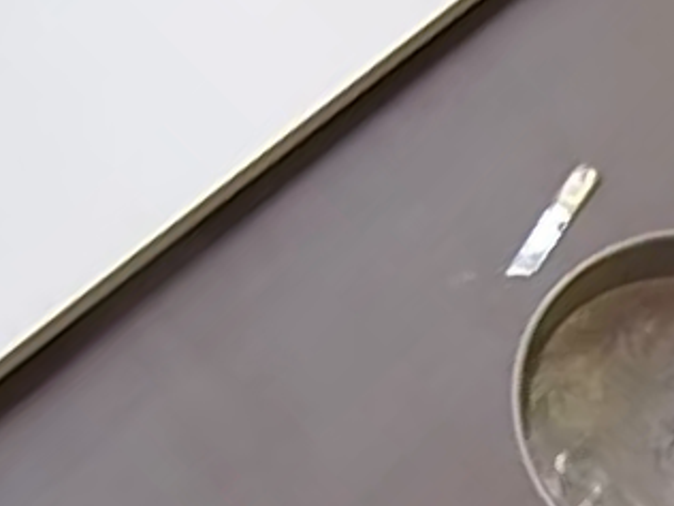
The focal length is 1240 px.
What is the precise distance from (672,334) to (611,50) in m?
0.417

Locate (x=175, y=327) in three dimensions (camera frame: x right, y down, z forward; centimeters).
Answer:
(-10.7, 5.0, 83.9)

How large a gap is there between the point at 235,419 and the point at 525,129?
0.970 feet

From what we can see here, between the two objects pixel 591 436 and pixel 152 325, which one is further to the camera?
pixel 152 325

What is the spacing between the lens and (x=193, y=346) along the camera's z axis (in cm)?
83.0

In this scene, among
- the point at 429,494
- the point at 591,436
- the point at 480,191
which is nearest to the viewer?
the point at 591,436

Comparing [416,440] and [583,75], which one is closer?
[416,440]

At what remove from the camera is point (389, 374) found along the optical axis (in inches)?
31.97

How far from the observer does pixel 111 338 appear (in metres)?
0.850

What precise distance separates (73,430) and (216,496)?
10.5cm

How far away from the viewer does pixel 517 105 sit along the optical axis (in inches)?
35.61

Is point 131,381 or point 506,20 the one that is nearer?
point 131,381

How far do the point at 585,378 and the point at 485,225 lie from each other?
0.324 m

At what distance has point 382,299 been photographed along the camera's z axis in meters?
0.832

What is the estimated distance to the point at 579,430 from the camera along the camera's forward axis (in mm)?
533

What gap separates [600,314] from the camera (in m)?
0.551

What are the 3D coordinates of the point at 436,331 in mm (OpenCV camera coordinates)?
(66, 52, 822)

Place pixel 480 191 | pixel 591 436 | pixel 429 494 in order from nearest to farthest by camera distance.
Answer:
pixel 591 436
pixel 429 494
pixel 480 191

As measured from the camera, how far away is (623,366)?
1.781 ft

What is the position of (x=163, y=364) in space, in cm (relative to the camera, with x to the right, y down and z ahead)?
(-11.3, 7.3, 82.4)

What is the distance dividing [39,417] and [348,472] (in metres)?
0.207

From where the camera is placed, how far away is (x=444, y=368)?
81.1 cm

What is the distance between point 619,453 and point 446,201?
0.362m
